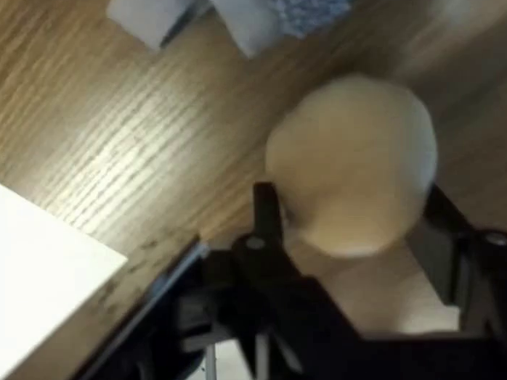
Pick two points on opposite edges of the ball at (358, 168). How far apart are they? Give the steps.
Actual size: about 5.0 cm
Opposite edges: (268, 137), (429, 193)
Size in pixels = sqrt((429 - 268)^2 + (193 - 137)^2) = 170 px
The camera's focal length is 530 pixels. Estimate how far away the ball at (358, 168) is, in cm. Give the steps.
Distance = focal length * actual size / size in pixels = 530 * 5.0 / 170 = 15.6 cm
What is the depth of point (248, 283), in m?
0.104
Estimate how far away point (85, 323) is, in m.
0.100
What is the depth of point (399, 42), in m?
0.156
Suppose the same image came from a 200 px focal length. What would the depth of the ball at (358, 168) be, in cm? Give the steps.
Distance = focal length * actual size / size in pixels = 200 * 5.0 / 170 = 5.9 cm
